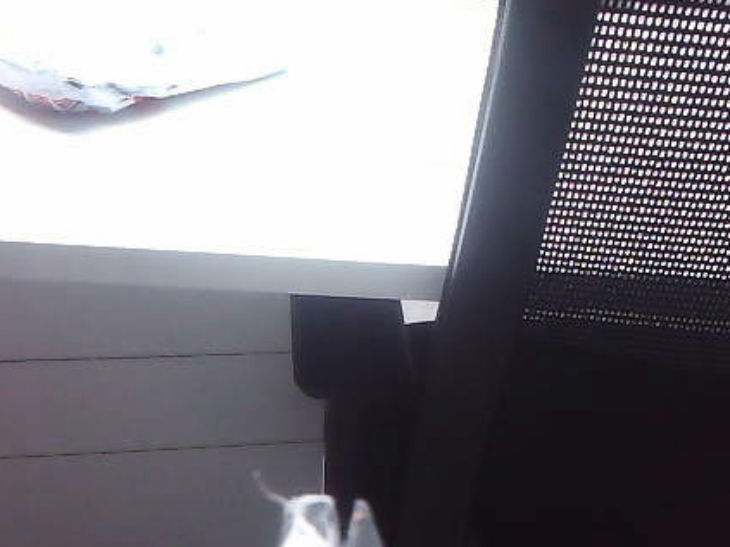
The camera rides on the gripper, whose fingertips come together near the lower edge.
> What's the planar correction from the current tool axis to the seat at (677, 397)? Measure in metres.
It's 0.149 m to the right and 0.209 m down in the gripper's frame.
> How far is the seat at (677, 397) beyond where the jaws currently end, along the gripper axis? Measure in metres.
Still 0.260 m.
